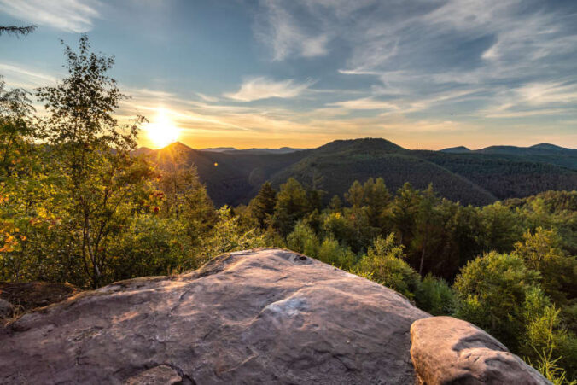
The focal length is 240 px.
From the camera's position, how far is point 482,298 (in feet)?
68.2

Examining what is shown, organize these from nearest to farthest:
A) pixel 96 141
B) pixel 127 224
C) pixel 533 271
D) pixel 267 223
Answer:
1. pixel 96 141
2. pixel 127 224
3. pixel 533 271
4. pixel 267 223

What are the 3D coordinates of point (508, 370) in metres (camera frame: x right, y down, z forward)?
(2.96, 2.40, 3.23)

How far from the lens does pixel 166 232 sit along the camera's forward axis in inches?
489

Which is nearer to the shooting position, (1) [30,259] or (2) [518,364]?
(2) [518,364]

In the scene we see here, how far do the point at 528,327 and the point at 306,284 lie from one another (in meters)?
20.2

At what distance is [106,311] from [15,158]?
6.68 metres

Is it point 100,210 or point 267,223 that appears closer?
point 100,210

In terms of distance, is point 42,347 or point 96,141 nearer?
point 42,347

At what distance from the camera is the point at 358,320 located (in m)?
4.94

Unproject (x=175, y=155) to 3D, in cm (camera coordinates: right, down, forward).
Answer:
(-1043, -338, 2216)

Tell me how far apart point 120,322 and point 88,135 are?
23.0 feet

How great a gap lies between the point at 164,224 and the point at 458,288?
85.7ft

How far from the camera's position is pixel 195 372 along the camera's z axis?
3.88m

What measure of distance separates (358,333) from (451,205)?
46.0 m

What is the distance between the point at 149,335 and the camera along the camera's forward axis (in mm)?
4555

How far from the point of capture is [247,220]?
40750 millimetres

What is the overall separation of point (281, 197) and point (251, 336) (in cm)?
4356

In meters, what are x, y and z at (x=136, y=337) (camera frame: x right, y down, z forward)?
(-2.85, 2.71, 4.49)

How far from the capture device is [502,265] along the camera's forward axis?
20.8 m

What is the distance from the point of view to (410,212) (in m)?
38.6

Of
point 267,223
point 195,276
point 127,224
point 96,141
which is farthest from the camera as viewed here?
point 267,223

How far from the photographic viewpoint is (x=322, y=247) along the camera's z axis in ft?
87.9
